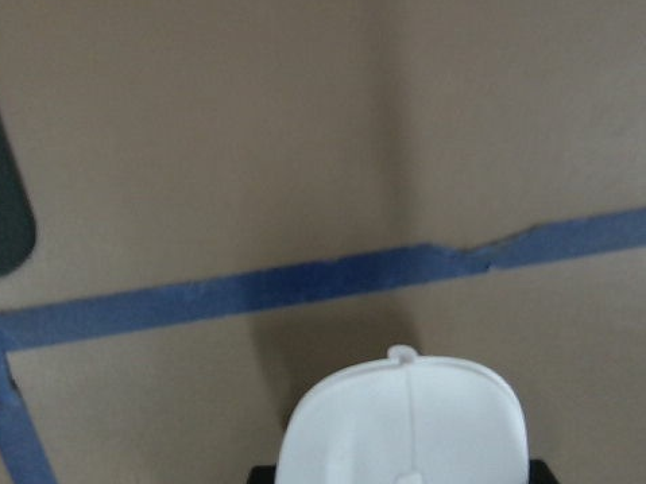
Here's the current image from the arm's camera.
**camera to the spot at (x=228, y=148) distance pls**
roughly 12.8cm

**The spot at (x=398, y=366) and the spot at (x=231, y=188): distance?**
roughly 5.2cm

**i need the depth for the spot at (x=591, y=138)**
roughly 13.3cm

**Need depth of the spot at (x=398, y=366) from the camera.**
roughly 13.4cm

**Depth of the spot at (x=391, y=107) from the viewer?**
roughly 12.7cm

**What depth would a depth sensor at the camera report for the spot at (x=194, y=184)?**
roughly 13.0cm

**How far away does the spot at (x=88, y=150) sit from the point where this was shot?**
roughly 12.6cm

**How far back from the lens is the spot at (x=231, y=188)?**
roughly 13.1cm

